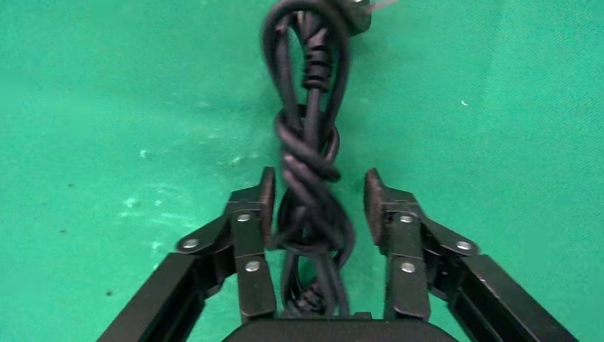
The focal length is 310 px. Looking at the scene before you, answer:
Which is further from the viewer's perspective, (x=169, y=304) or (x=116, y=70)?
(x=116, y=70)

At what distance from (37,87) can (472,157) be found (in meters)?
0.249

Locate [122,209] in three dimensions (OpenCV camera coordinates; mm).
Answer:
(-108, 21, 185)

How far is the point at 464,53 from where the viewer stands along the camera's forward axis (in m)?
0.167

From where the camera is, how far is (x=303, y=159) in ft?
0.460

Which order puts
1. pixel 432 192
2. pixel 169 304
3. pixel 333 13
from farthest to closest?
pixel 432 192 > pixel 333 13 > pixel 169 304

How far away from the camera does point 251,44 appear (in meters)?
0.168

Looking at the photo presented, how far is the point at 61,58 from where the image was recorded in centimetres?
16.9

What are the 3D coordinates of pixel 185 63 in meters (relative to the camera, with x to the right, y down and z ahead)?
(-0.064, -0.062, 0.170)

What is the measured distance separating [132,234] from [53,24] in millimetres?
124

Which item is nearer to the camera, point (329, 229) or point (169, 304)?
point (169, 304)

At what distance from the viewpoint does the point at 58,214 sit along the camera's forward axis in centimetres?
18.6

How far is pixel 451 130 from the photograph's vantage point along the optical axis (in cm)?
17.4

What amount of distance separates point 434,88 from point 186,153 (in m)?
0.144

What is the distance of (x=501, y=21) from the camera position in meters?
0.163

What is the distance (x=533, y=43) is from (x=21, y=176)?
29.9 centimetres

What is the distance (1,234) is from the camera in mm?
188

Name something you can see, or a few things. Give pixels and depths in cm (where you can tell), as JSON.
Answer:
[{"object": "power cord", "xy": [311, 164]}, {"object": "green cloth", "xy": [107, 107], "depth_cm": 17.4}]
